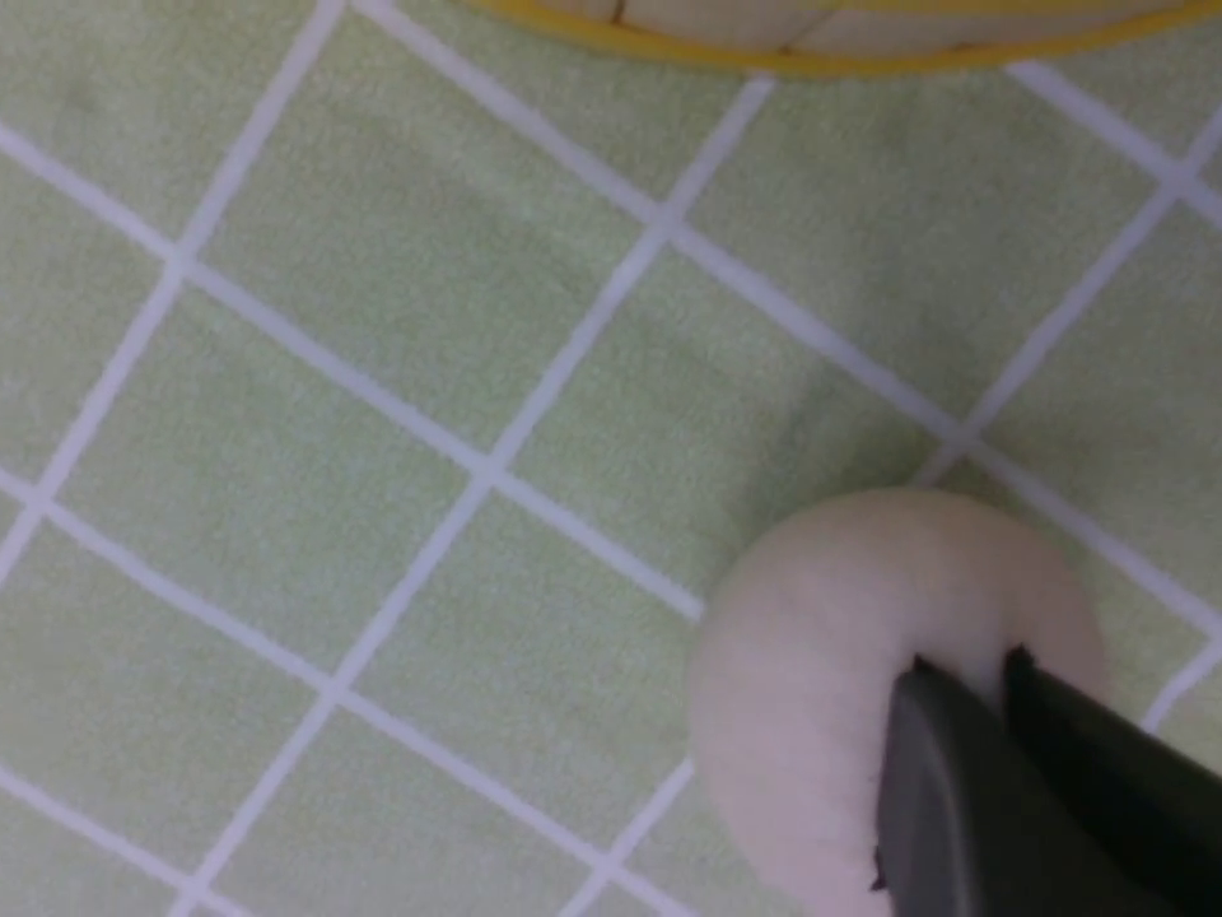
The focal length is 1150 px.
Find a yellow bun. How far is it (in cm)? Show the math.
Location: (895, 575)
Endpoints: (726, 824), (1026, 526)
Size in pixels = √((1026 − 726)² + (824 − 526)²) = 423 px
Actual size ≈ 4.7 cm
Depth = focal length × actual size ÷ size in pixels = 1150 × 4.7 ÷ 423 = 12.8 cm
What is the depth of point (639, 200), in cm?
14.6
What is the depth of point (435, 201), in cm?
14.7
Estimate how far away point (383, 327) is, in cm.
15.1
